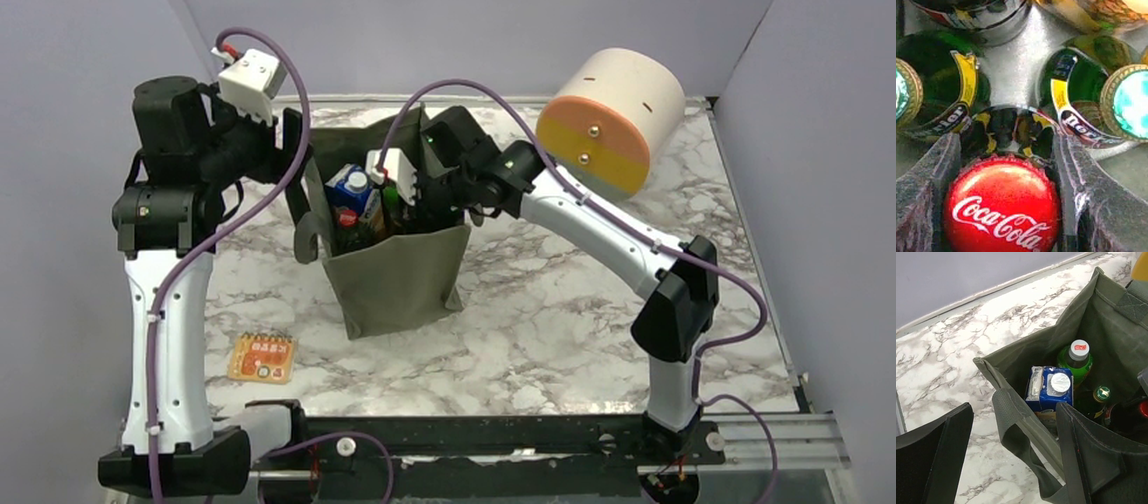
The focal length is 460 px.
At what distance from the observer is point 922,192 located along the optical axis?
0.318 ft

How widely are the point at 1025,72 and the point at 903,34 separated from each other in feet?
0.301

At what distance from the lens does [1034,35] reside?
0.336 m

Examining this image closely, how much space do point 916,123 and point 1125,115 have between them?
3.75 inches

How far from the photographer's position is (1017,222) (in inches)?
4.14

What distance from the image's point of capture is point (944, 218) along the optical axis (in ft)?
0.340

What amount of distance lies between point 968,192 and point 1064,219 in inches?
0.87

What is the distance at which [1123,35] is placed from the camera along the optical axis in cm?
32.8

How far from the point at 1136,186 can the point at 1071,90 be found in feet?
0.257

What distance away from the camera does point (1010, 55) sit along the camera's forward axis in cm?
34.1

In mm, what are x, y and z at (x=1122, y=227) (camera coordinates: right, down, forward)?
(17, 17, 77)

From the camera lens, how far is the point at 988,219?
0.104m

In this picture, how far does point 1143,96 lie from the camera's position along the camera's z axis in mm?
161

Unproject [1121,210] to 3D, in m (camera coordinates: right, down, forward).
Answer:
(0.019, 0.016, 0.087)

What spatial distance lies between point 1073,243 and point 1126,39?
267mm

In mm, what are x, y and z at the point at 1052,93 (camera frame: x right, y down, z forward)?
(16, -17, 240)

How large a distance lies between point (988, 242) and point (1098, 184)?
28mm

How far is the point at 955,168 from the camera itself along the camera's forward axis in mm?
121
